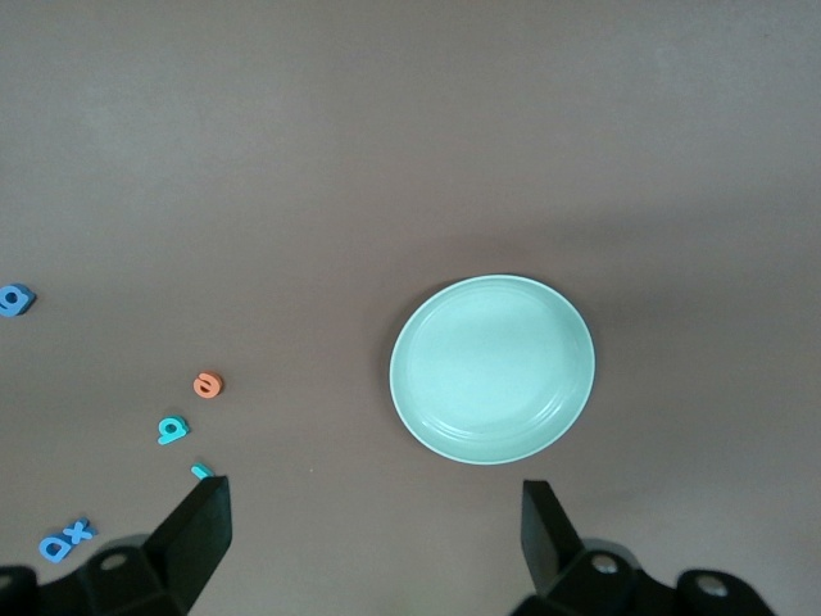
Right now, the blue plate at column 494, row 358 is 343 mm from the gripper tips.
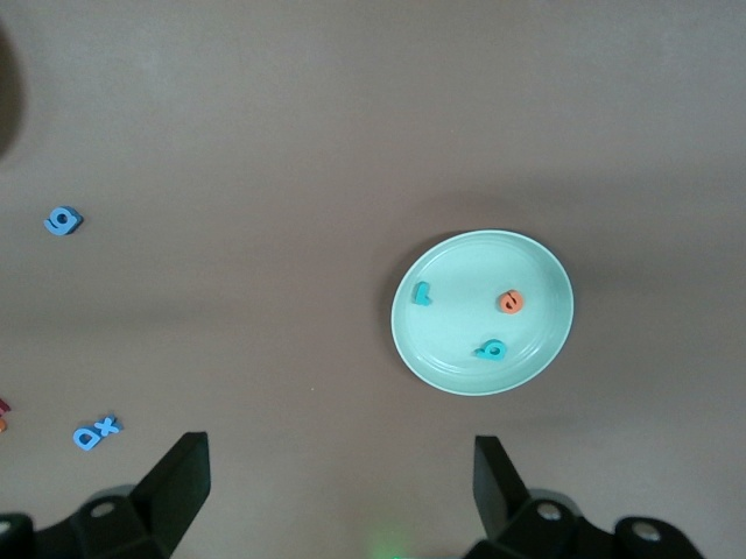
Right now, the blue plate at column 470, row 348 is 382 mm from the gripper tips.
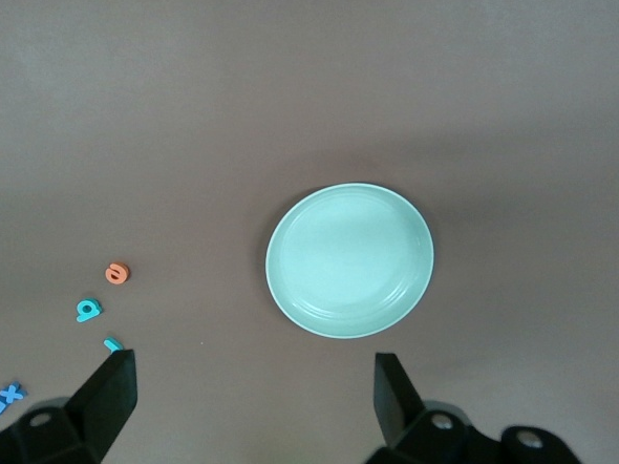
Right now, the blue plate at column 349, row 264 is 347 mm from the gripper tips.
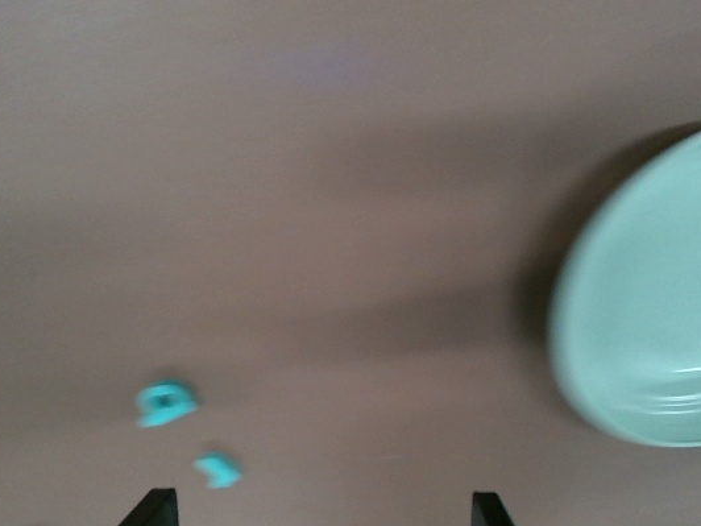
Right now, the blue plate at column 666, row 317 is 240 mm from the gripper tips.
